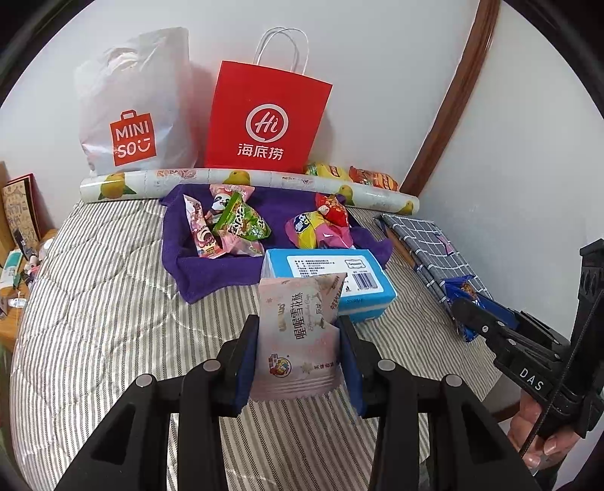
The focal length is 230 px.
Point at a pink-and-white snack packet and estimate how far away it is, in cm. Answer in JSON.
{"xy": [298, 340], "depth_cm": 9.9}
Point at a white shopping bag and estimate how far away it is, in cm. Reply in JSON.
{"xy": [122, 121], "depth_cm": 26.6}
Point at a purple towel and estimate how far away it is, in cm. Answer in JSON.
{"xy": [198, 277], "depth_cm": 25.8}
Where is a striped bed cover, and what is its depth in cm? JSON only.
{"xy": [105, 316], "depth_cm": 19.8}
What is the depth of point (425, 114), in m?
0.565
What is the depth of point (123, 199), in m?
0.345
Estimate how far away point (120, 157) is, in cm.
30.6
